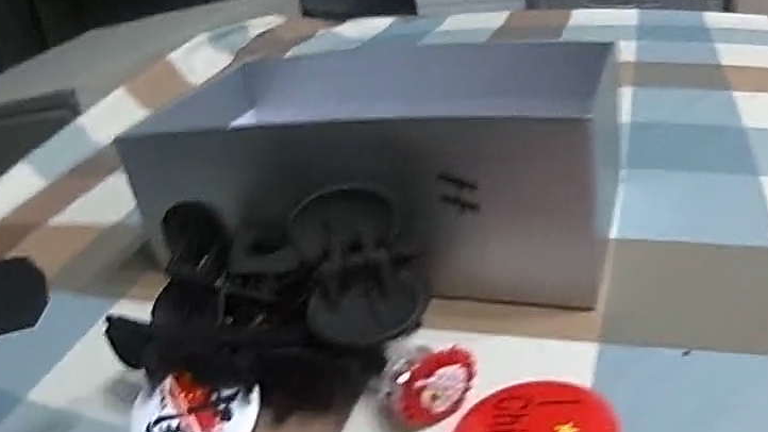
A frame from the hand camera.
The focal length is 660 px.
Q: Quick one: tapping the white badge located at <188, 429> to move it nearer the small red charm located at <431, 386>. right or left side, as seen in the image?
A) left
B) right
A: A
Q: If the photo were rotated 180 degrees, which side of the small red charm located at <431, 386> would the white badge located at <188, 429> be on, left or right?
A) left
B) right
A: B
